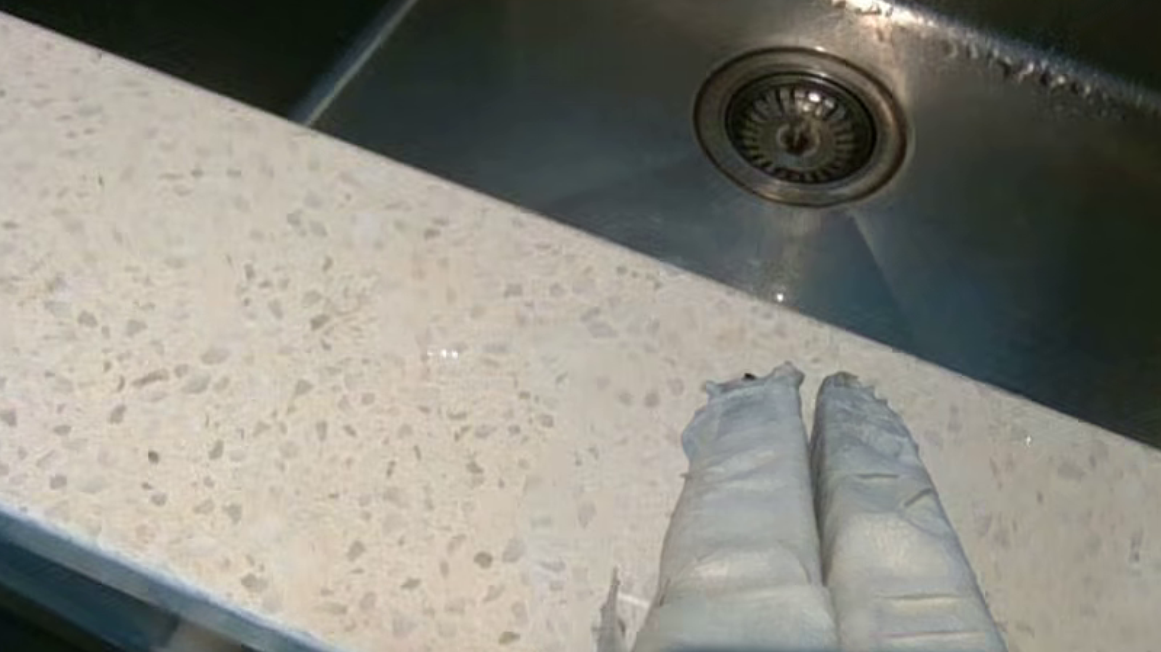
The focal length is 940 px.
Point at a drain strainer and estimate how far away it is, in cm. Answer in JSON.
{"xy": [799, 125], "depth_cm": 52.8}
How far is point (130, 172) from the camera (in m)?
0.20
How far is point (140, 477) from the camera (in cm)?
16.6
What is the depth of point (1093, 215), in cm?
51.0
